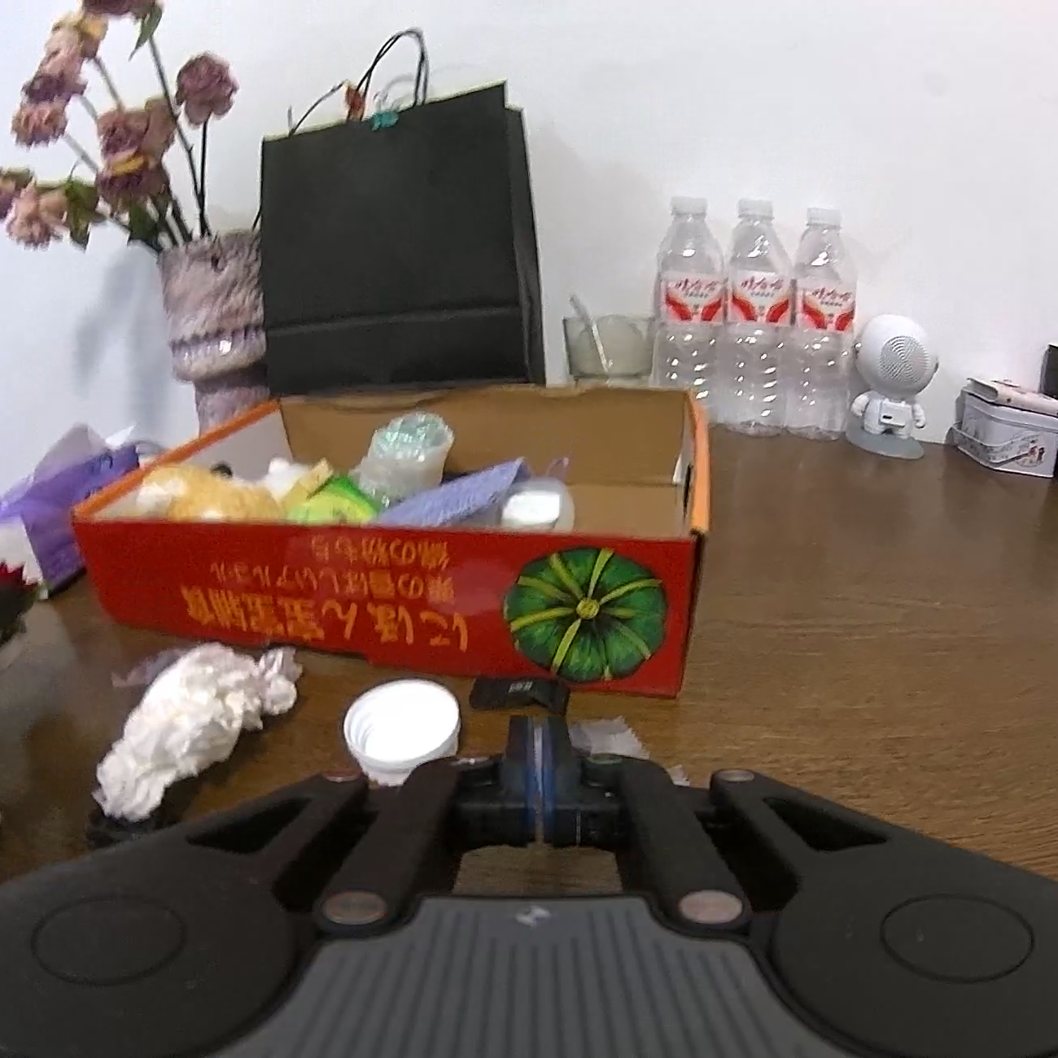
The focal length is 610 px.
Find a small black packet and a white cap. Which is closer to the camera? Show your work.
Small black packet: at (494, 692), depth: about 22.9 cm
White cap: at (752, 207), depth: about 43.3 cm
Compare the depths: 22.9 < 43.3
Answer: small black packet
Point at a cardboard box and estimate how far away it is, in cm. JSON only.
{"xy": [594, 604], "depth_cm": 20.9}
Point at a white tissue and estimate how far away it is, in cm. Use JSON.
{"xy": [187, 725], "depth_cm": 17.8}
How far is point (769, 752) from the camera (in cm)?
19.8
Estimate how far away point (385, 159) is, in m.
0.410
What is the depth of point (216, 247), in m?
0.457
